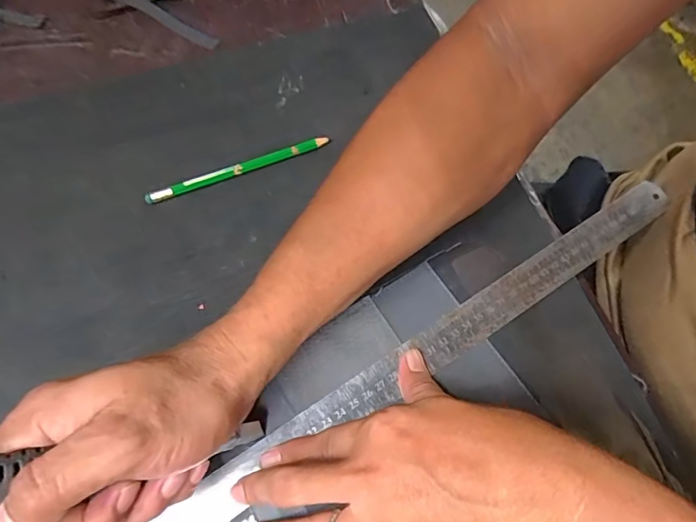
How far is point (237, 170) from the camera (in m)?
0.356
